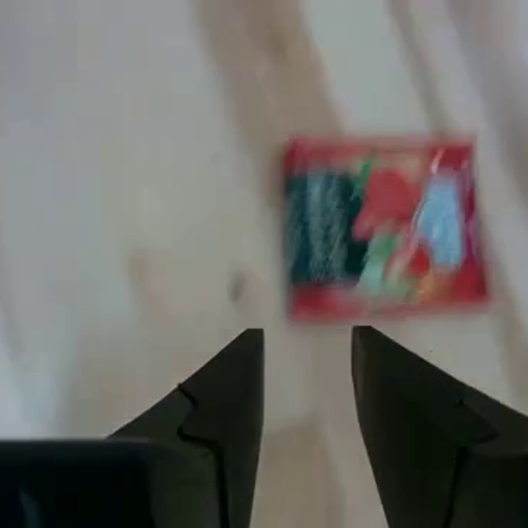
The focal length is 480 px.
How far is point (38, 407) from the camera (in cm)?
15.2
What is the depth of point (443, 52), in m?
0.183
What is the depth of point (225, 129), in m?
0.169
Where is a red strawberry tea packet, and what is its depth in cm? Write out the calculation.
Location: (380, 206)
Edges: (286, 231), (475, 217)
Size in the image = √((475 − 286)² + (231 − 217)²) = 190 px
Physical size ≈ 7.0 cm
Depth = focal length × physical size ÷ size in the image = 480 × 7.0 ÷ 190 = 17.7 cm
